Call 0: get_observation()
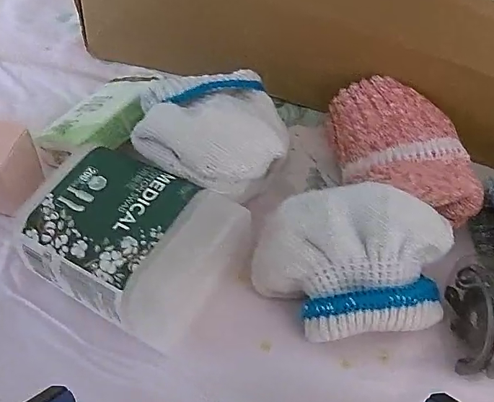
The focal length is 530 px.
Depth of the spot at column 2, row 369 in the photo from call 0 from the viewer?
around 204 mm
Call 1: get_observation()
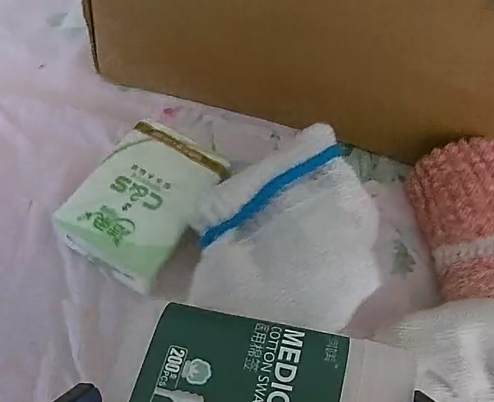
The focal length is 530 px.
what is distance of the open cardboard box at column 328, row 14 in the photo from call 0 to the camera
around 254 mm
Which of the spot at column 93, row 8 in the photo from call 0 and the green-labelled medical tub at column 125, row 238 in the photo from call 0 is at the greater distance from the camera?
the spot at column 93, row 8 in the photo from call 0
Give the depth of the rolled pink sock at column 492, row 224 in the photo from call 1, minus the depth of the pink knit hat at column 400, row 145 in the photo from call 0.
-41 mm
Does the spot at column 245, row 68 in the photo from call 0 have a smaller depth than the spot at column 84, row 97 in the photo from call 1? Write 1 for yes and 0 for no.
0
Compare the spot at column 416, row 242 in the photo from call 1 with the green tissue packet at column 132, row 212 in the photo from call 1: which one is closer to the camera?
the green tissue packet at column 132, row 212 in the photo from call 1
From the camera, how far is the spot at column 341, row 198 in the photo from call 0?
around 218 mm
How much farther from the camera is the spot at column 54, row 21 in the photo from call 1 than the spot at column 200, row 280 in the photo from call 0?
85 mm
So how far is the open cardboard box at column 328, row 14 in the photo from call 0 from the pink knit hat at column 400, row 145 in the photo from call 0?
around 73 mm
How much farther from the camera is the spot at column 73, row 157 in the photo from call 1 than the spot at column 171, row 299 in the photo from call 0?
49 mm
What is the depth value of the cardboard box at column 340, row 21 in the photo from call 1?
around 194 mm
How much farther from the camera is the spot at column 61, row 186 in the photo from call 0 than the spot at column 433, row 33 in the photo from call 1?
31 mm
